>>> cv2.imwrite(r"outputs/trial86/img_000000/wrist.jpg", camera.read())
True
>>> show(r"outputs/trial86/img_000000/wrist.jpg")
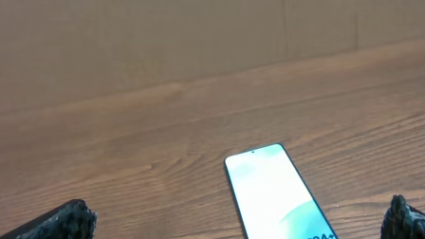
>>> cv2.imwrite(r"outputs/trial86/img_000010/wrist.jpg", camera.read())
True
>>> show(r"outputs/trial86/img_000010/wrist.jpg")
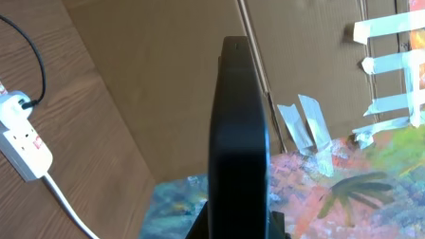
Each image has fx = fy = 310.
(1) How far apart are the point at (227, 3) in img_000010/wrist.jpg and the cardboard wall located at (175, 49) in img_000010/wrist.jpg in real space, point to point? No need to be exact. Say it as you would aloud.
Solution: Nineteen centimetres.
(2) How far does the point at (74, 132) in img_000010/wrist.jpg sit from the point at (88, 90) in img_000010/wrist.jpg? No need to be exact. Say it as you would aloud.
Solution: Fifteen centimetres.
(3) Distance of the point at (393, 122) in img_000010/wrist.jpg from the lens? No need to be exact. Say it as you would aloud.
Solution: Ninety-five centimetres.
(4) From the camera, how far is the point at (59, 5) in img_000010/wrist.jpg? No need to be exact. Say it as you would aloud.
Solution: Eighty-one centimetres.
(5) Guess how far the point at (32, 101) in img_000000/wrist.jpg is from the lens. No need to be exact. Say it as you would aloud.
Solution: Sixty-five centimetres.
